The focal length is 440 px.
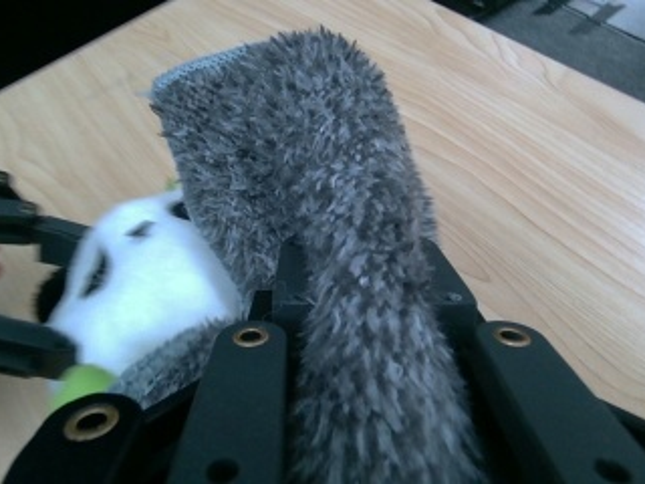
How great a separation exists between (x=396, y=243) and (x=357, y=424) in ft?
0.11

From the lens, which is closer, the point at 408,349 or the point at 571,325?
the point at 408,349

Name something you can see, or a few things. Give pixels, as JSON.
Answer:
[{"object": "fuzzy grey cloth", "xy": [317, 182]}]

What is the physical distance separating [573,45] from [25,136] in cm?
144.9

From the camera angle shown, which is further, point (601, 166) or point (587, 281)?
point (601, 166)

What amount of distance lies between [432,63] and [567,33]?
1267mm

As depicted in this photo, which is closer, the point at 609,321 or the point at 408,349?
the point at 408,349

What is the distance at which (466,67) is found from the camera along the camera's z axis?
341 mm

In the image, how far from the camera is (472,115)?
31.5 centimetres

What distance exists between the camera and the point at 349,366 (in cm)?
6.8

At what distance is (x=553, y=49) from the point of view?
128.9 cm

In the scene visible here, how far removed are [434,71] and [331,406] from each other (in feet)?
1.09

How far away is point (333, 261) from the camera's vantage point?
8.2 cm

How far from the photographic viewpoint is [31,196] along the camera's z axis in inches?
12.36

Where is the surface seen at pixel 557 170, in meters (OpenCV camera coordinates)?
(0.152, -0.046, 0.284)

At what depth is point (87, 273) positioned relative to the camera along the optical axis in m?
0.17

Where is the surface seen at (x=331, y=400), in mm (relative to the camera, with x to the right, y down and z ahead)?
(1, 24, 65)

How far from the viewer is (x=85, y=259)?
17.6 centimetres
